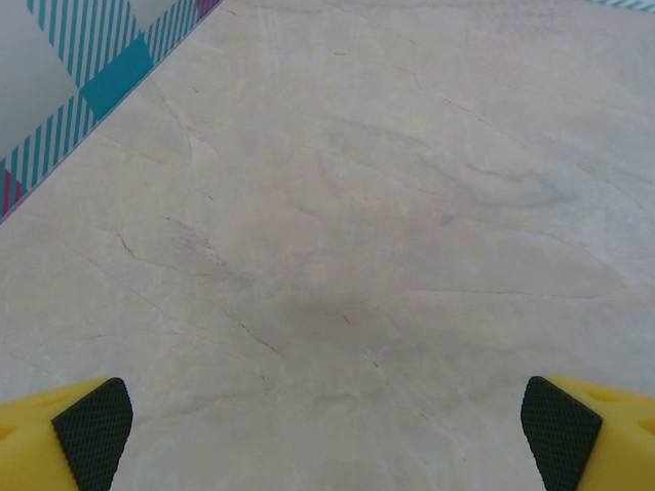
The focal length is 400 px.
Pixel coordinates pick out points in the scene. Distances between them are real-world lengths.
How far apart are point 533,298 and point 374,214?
101 millimetres

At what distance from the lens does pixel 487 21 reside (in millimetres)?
353

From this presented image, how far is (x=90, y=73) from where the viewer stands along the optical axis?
0.336 meters

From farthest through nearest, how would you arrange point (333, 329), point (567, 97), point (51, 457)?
1. point (567, 97)
2. point (333, 329)
3. point (51, 457)

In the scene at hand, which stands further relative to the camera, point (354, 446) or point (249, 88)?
point (249, 88)

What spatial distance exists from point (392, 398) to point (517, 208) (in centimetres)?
14.2

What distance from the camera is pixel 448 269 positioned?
0.229 meters

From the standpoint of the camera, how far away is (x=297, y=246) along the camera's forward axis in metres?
0.238

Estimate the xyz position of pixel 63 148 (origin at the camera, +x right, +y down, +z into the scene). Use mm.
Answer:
(-222, -81, 332)

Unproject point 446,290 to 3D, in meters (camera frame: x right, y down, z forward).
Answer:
(0.065, 0.025, 0.223)

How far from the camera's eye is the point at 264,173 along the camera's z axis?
10.52 inches

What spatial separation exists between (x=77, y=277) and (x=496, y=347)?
0.769ft

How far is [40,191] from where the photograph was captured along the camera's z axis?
0.262 meters

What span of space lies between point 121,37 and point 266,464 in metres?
0.368

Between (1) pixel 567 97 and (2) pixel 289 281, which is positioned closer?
(2) pixel 289 281

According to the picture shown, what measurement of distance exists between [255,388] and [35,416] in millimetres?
134

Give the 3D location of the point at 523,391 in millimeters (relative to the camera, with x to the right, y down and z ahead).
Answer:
(95, 71, 195)

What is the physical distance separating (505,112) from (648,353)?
18.0cm

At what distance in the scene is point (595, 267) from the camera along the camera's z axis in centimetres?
22.9

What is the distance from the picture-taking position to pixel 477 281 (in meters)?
0.225

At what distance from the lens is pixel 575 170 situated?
266 mm

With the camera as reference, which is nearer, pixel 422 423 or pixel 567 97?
pixel 422 423

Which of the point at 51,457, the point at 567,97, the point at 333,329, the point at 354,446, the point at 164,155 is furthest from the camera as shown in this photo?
the point at 567,97
